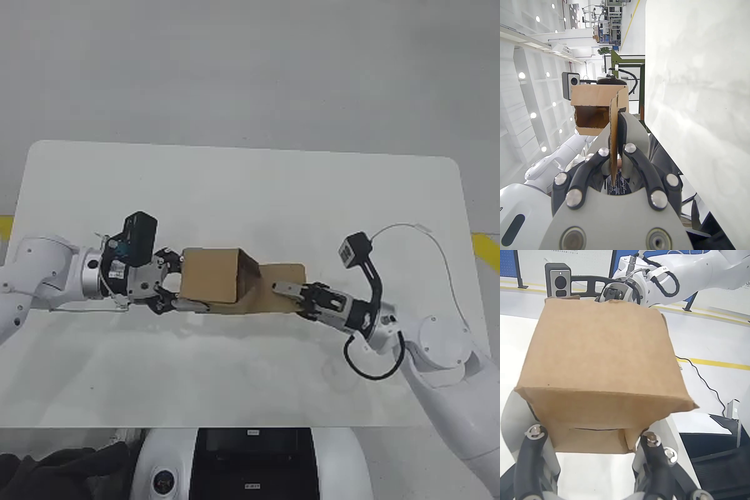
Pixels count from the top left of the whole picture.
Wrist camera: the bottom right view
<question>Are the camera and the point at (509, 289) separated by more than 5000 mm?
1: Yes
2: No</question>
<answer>2</answer>
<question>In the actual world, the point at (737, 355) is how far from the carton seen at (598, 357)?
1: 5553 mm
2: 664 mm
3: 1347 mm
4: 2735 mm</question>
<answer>4</answer>
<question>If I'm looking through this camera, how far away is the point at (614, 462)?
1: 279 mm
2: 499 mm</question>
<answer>1</answer>
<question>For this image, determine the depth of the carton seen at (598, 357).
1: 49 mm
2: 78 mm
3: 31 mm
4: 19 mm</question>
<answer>2</answer>
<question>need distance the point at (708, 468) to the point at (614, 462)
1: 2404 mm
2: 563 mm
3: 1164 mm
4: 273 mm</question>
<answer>2</answer>
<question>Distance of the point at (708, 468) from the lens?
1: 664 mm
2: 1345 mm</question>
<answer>1</answer>
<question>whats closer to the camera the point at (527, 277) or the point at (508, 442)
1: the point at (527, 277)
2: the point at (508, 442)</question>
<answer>2</answer>
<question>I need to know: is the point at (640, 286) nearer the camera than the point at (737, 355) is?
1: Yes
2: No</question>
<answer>1</answer>
